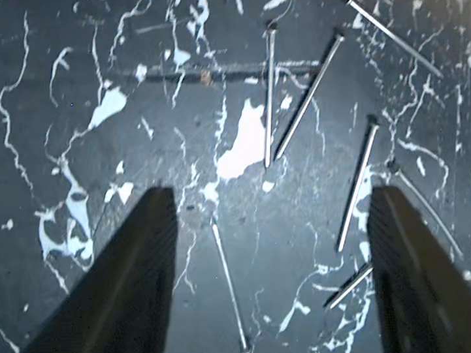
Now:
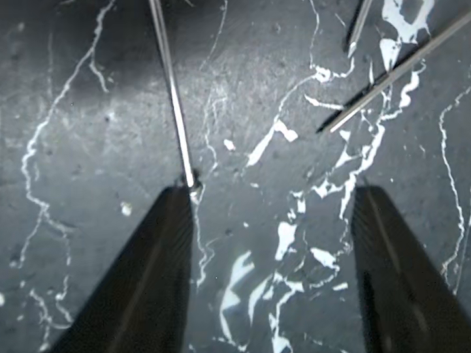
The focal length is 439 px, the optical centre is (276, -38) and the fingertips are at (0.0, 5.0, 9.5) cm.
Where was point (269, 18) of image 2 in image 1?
[285, 239]
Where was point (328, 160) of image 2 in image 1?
[333, 324]
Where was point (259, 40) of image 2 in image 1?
[280, 253]
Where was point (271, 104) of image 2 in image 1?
[291, 291]
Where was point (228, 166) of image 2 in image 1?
[267, 333]
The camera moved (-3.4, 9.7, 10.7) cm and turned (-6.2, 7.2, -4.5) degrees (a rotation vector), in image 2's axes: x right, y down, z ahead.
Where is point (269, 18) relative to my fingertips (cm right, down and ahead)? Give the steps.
In image 1: (285, 239)
Lens distortion: small, but non-square pixels can throw off triangulation
Estimated depth: about 14.6 cm
Right of the camera: about -0.2 cm
Down from the camera: about 1.7 cm
From the fingertips = (right, down, depth) - fingertips = (-0.2, 1.7, 14.6) - (0.0, 5.0, 9.5) = (-0.2, -3.3, 5.1) cm
If I closed now, would that point be between the fingertips? no
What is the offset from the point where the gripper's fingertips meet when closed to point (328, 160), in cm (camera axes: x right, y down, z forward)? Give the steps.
In image 1: (333, 324)
Lens distortion: small, but non-square pixels can throw off triangulation
Estimated depth: about 16.2 cm
Right of the camera: about 1.9 cm
Down from the camera: about 6.8 cm
From the fingertips = (right, down, depth) - fingertips = (1.9, 6.8, 16.2) - (0.0, 5.0, 9.5) = (1.9, 1.8, 6.7) cm
If I closed now, would that point be between the fingertips? no
